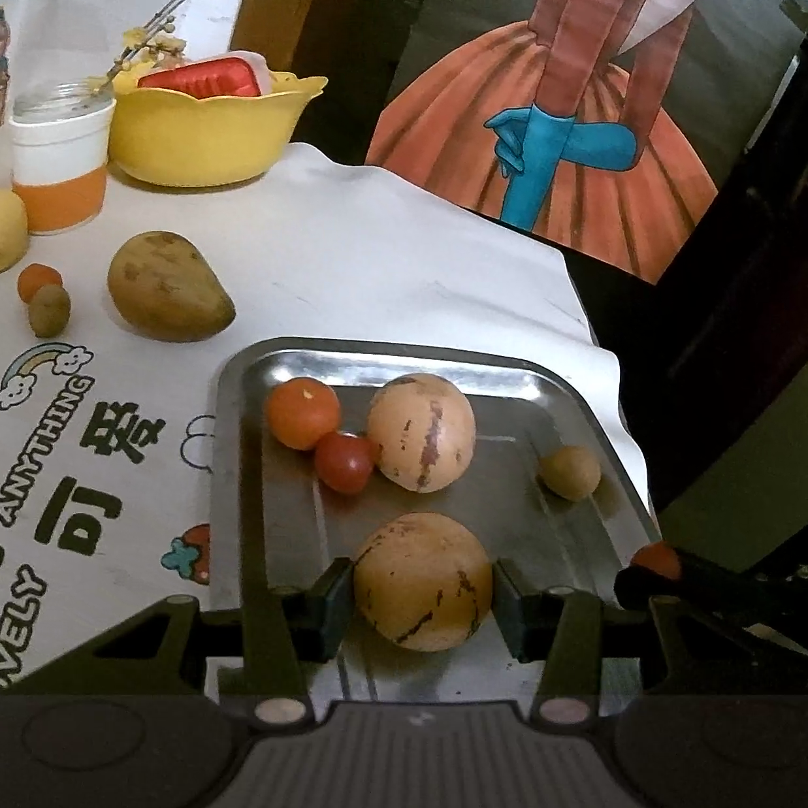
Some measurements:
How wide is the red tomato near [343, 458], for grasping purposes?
2.4 cm
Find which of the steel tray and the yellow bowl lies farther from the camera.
the yellow bowl
